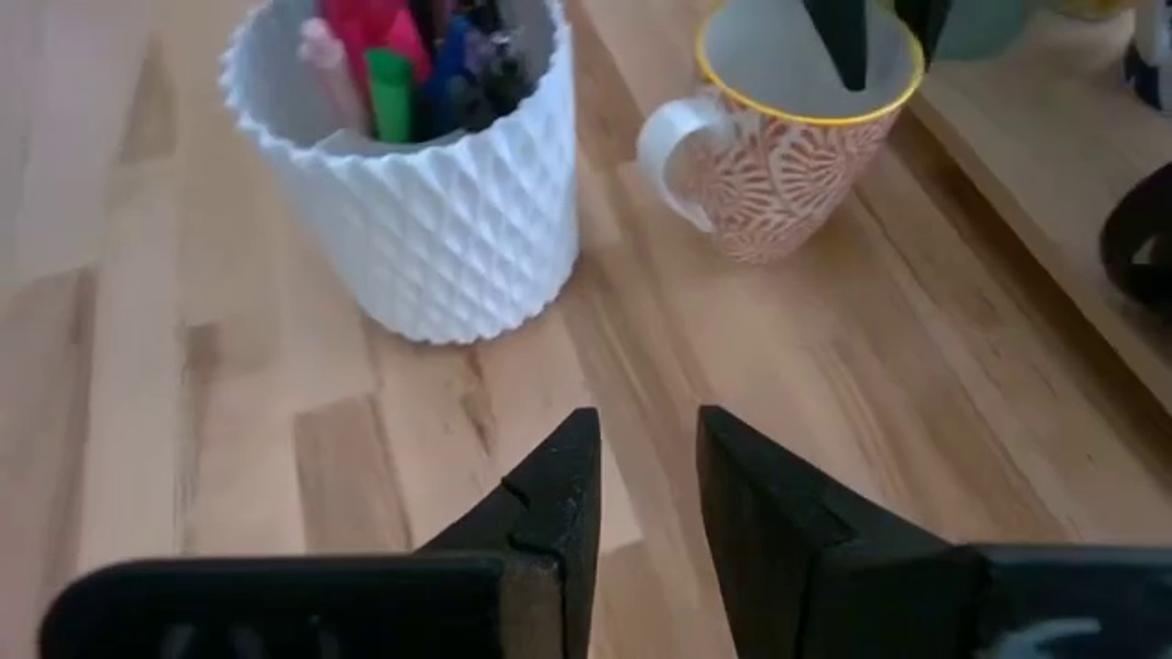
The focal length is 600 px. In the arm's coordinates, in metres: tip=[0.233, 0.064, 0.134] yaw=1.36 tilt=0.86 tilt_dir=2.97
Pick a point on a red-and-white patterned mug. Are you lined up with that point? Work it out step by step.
Red-and-white patterned mug: pixel (759, 147)
Going straight down, the gripper lands at: (642, 555)
Offset right in the image ≈ 0.047 m
Offset up in the image ≈ 0.132 m
Image right, in the arm's axes = (cos(yaw), sin(yaw)) = (cos(1.36), sin(1.36)) = (0.209, 0.978)
Image up, in the arm's axes = (-sin(yaw), cos(yaw)) = (-0.978, 0.209)
Move = offset right × image right + offset up × image up = 0.047 × (0.209, 0.978) + 0.132 × (-0.978, 0.209) = (-0.119, 0.074) m
New position = tip + move = (0.233, 0.064) + (-0.119, 0.074) = (0.114, 0.138) m
Length of the move = √((-0.119)² + 0.074²) = 0.140 m
Lined up (within 0.02 m)? 0.140 ≥ 0.02, so no
